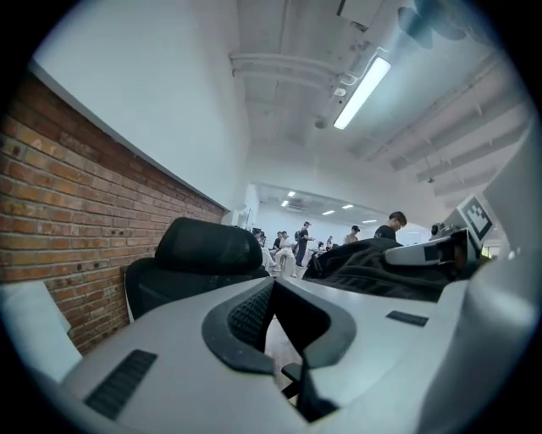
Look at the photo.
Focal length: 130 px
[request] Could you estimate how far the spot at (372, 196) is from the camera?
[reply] Approx. 8.7 feet
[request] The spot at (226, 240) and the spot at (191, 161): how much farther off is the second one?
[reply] Approx. 1.5 feet
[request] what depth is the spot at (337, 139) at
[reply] Approx. 7.7 feet
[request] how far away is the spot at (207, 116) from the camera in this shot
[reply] Approx. 2.9 feet
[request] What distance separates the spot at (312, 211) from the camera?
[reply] Approx. 16.8 feet
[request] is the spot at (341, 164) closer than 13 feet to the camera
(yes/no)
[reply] Yes
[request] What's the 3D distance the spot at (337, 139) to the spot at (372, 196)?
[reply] Approx. 5.3 feet
